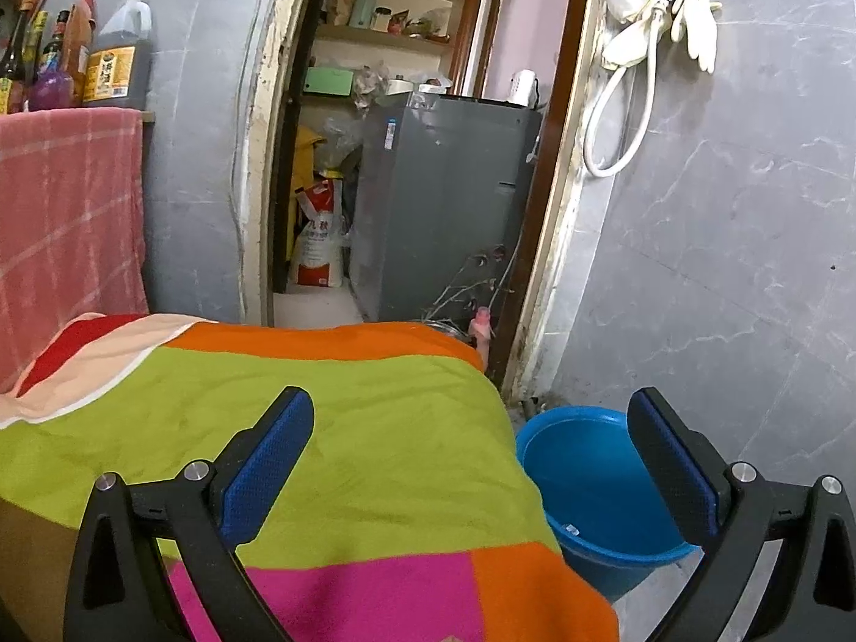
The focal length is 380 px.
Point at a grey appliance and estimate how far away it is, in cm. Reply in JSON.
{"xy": [446, 170], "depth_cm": 113.5}
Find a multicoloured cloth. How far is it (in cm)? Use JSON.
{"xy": [405, 534], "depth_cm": 17.6}
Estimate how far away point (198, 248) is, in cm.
60.5
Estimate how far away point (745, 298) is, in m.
0.563
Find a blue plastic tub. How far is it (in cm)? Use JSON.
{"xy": [609, 517], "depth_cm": 48.4}
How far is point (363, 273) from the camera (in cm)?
138.7
